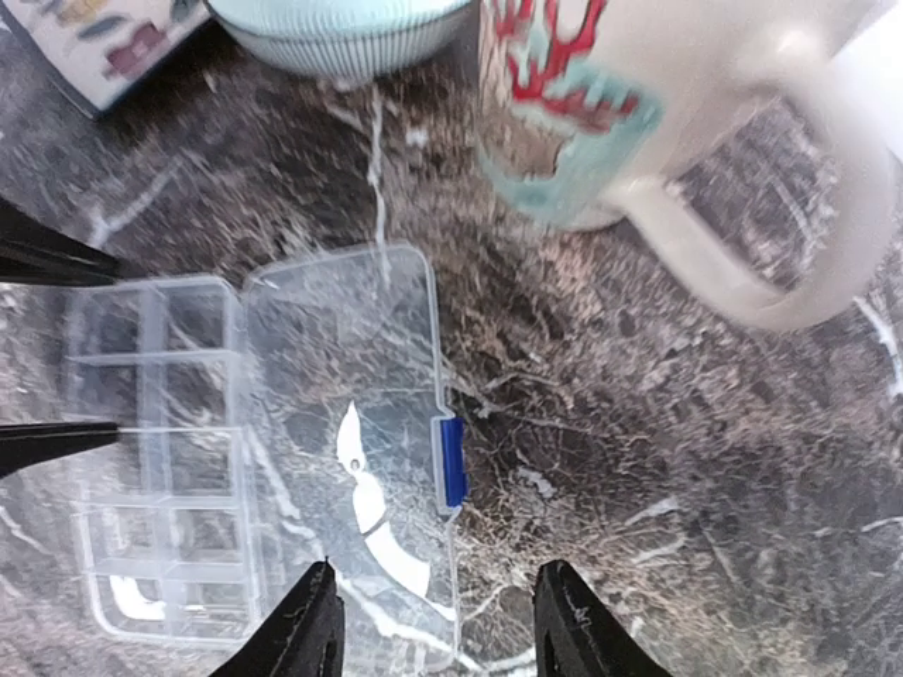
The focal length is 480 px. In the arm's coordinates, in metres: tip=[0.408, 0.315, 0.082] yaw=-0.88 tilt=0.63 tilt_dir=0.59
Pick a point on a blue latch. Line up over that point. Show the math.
Blue latch: pixel (453, 492)
Where the gripper would land: (427, 526)
Error right in the image ≈ 0.009 m
Error up in the image ≈ 0.012 m
Image right, in the arm's axes = (cos(yaw), sin(yaw)) = (cos(-0.88), sin(-0.88)) = (0.637, -0.771)
Image up, in the arm's axes = (-sin(yaw), cos(yaw)) = (0.771, 0.637)
Move = error right × image right + error up × image up = 0.009 × (0.637, -0.771) + 0.012 × (0.771, 0.637) = (0.015, 0.001) m
New position = tip + move = (0.408, 0.315) + (0.015, 0.001) = (0.423, 0.316) m
Length of the move = √(0.015² + 0.001²) = 0.015 m
Lined up before the move (within 0.02 m)? 0.015 < 0.02, so yes
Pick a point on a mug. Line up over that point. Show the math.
Mug: pixel (607, 95)
Where the gripper would land: (427, 526)
Error right in the image ≈ 0.036 m
Error up in the image ≈ 0.101 m
Image right, in the arm's axes = (cos(yaw), sin(yaw)) = (cos(-0.88), sin(-0.88)) = (0.637, -0.771)
Image up, in the arm's axes = (-sin(yaw), cos(yaw)) = (0.771, 0.637)
Move = error right × image right + error up × image up = 0.036 × (0.637, -0.771) + 0.101 × (0.771, 0.637) = (0.101, 0.037) m
New position = tip + move = (0.408, 0.315) + (0.101, 0.037) = (0.509, 0.352) m
Length of the move = √(0.101² + 0.037²) = 0.108 m
Lined up before the move (within 0.02 m)? 0.108 ≥ 0.02, so no
